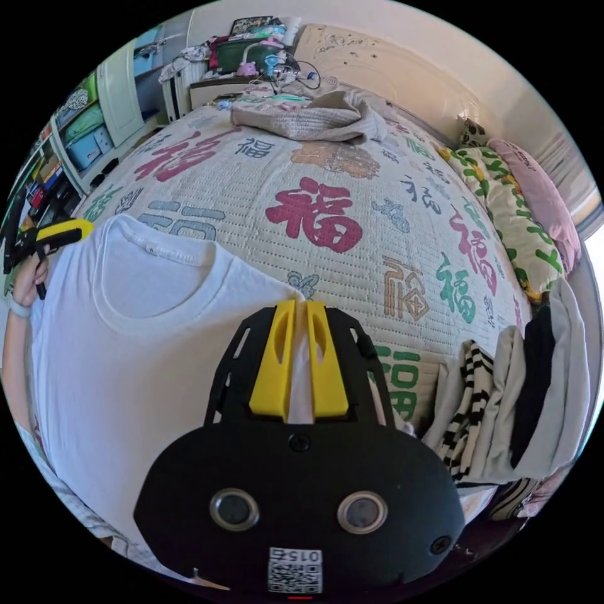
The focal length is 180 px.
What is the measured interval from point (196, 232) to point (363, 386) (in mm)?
216

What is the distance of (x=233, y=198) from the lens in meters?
0.191

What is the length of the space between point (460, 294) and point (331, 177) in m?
0.278

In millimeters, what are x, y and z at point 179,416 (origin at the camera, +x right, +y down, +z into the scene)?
(-113, 101, 119)

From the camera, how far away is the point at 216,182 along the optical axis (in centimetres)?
19.4

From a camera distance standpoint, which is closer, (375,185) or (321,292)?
(321,292)

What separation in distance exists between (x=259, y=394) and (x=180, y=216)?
0.227 metres

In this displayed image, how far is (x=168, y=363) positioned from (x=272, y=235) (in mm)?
169

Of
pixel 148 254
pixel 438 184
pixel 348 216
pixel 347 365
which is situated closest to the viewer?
pixel 347 365

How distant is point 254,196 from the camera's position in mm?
197

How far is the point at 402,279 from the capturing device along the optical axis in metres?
0.196

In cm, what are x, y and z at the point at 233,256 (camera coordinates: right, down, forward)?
(-7.0, -5.0, 16.6)

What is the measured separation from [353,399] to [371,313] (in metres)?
0.131

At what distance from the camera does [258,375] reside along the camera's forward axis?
0.070 metres

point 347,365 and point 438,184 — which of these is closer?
point 347,365

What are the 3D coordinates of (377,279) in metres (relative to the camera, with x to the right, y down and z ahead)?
(0.086, -0.031, 0.190)

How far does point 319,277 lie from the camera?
181 millimetres

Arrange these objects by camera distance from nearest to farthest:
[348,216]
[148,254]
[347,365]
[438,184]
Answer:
[347,365]
[148,254]
[348,216]
[438,184]

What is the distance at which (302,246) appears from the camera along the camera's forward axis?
188 mm

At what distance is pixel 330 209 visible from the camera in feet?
0.698

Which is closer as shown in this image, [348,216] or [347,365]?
[347,365]

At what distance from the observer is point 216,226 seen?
0.177 metres

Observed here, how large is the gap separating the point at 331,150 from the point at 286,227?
24.2 cm
